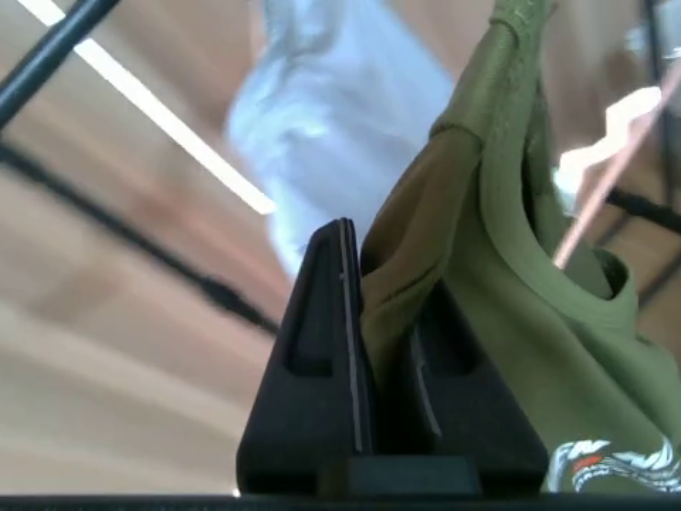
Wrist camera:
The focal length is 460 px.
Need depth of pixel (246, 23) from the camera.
roughly 66.0 cm
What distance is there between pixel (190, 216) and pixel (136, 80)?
roughly 22.4 cm
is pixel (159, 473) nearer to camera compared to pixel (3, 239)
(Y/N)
N
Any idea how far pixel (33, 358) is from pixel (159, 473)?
roughly 44.1 cm
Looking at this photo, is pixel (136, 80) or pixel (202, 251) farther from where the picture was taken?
pixel (202, 251)
